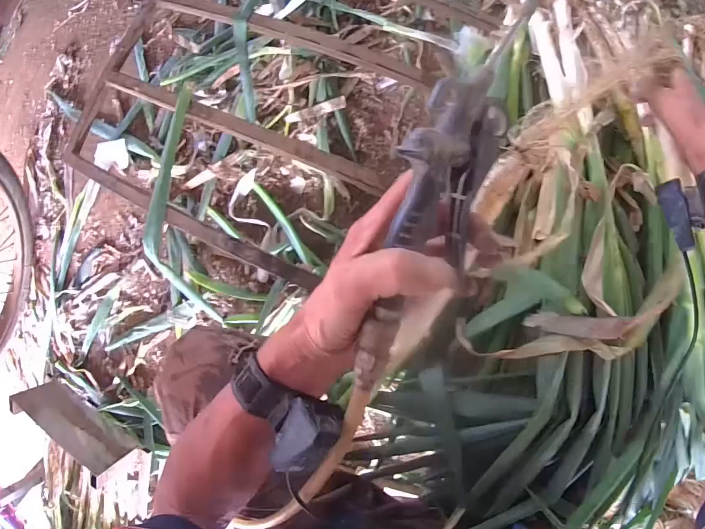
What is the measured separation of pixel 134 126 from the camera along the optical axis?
93.9 centimetres

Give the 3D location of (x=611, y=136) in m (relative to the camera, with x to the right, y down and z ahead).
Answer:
(0.382, -0.190, 0.482)

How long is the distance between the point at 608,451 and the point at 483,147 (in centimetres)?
41.3

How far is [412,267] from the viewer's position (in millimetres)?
205

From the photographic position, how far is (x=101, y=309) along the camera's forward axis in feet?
3.024

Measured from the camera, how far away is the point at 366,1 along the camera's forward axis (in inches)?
34.02

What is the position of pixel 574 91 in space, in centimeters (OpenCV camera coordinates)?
(29.3, -23.4, 44.2)

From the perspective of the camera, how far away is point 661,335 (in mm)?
427

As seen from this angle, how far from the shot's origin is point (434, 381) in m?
0.470

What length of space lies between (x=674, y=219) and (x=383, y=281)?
0.291 meters

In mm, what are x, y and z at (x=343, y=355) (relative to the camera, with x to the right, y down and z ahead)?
(-7, 60, 262)

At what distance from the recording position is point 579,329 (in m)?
0.369

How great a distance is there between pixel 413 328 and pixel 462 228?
104 millimetres

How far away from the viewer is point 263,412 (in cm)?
27.9

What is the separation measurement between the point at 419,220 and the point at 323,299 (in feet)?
0.232

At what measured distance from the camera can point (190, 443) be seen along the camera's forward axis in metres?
0.281
